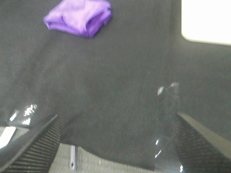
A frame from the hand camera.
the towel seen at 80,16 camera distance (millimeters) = 512
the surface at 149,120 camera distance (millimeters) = 362
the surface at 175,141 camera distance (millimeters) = 117
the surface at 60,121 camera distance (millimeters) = 369
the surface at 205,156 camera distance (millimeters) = 84
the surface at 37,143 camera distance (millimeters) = 88
